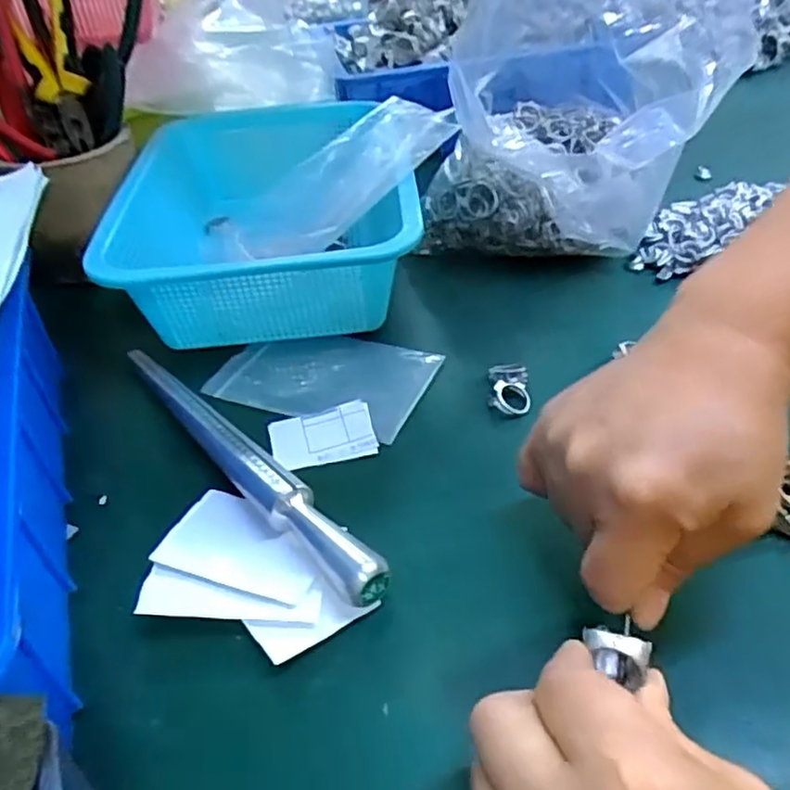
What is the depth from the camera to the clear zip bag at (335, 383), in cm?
40.0
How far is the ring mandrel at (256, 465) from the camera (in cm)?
34.3
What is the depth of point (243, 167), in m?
0.435
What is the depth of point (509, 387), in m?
0.370
